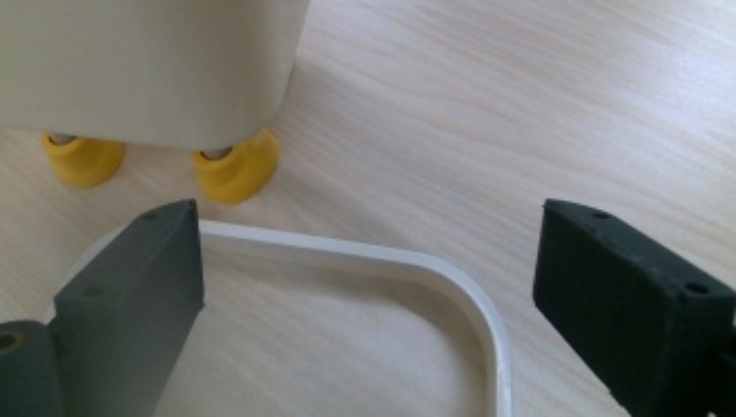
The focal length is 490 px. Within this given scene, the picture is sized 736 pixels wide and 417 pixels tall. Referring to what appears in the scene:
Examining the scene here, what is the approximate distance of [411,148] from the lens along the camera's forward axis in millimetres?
261

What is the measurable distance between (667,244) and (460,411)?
0.427 feet

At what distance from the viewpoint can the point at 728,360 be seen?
0.232 ft

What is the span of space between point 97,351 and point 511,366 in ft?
0.580

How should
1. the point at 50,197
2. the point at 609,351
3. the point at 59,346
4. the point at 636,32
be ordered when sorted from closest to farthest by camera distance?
the point at 59,346
the point at 609,351
the point at 50,197
the point at 636,32

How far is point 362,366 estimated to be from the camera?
20.6cm

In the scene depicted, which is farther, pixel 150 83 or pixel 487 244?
pixel 487 244

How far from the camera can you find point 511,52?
0.977ft

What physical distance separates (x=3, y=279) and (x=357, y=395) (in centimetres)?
17.4

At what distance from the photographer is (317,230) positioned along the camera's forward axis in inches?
9.26

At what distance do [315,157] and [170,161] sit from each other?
7.8cm

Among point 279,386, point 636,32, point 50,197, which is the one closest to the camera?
point 279,386

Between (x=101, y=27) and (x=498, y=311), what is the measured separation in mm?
188

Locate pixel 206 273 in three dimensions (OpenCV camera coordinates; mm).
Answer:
(-76, 30, 221)

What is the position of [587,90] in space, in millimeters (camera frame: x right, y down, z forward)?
(125, -68, 286)

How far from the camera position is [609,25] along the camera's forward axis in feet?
1.025

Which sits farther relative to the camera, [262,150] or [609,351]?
[262,150]

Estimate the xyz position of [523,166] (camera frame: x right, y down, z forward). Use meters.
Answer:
(0.080, -0.022, 0.259)

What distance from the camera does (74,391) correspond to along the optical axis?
6.4cm

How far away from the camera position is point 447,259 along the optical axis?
0.231m

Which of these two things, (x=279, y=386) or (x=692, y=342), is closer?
(x=692, y=342)

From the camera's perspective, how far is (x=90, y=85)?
14.8 cm

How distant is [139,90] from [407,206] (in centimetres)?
13.8
